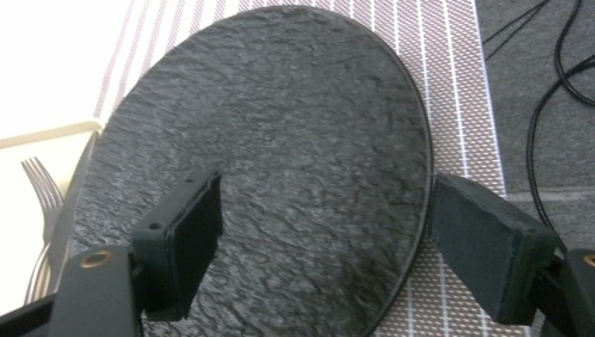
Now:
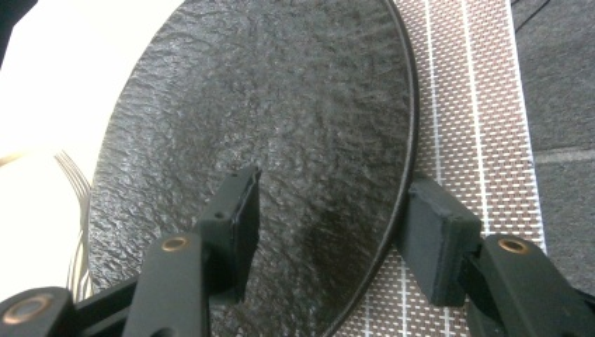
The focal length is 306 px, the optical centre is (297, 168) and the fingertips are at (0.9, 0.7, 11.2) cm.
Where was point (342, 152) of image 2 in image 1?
[362, 189]
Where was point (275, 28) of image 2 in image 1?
[294, 72]
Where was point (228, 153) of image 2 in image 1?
[240, 179]
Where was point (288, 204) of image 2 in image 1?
[306, 230]
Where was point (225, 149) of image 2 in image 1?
[237, 175]
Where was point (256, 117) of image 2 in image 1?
[271, 148]
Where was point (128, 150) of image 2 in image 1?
[122, 166]
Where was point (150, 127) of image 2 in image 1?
[149, 144]
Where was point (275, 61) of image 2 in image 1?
[293, 101]
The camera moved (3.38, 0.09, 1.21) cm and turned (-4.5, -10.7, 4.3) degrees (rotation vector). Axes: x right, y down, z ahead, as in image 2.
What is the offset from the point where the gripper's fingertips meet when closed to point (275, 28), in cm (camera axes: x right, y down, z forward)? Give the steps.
Match in image 1: (294, 72)
Lens distortion: small
Without the rotation = (294, 72) rotated by (4.5, 10.7, -4.3) degrees = (344, 42)
Disparity in x = 344 − 275 = 69 px
Pixels from centre = 344 − 297 = 47 px
Depth = (focal length × move right − pixels from centre × move ahead) ÷ disparity = (306 × 3.38 − 47 × 1.21) ÷ 69 = (1034.28 − 56.87) ÷ 69 = 977.41 ÷ 69 = 14.2 cm
Right of the camera = (x − centre x) × depth ÷ focal length = (275 − 297) × 14.2 ÷ 306 = -1.0 cm
Down from the camera = (y − centre y) × depth ÷ focal length = (28 − 168) × 14.2 ÷ 306 = -6.5 cm
Offset = (right, down, depth) − fingertips = (-1.0, -6.5, 14.2) − (0.9, 0.7, 11.2) = (-1.9, -7.2, 3.0) cm
Between the fingers? no
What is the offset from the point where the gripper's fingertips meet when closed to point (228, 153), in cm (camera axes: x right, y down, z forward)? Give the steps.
Match in image 1: (240, 179)
Lens distortion: small
Without the rotation = (240, 179) rotated by (4.5, 10.7, -4.3) degrees = (298, 157)
Disparity in x = 298 − 228 = 70 px
Pixels from centre = 298 − 297 = 1 px
Depth = (focal length × move right − pixels from centre × move ahead) ÷ disparity = (306 × 3.38 − 1 × 1.21) ÷ 70 = (1034.28 − 1.21) ÷ 70 = 1033.07 ÷ 70 = 14.8 cm
Right of the camera = (x − centre x) × depth ÷ focal length = (228 − 297) × 14.8 ÷ 306 = -3.3 cm
Down from the camera = (y − centre y) × depth ÷ focal length = (153 − 168) × 14.8 ÷ 306 = -0.7 cm
Offset = (right, down, depth) − fingertips = (-3.3, -0.7, 14.8) − (0.9, 0.7, 11.2) = (-4.2, -1.4, 3.6) cm
Between the fingers? no
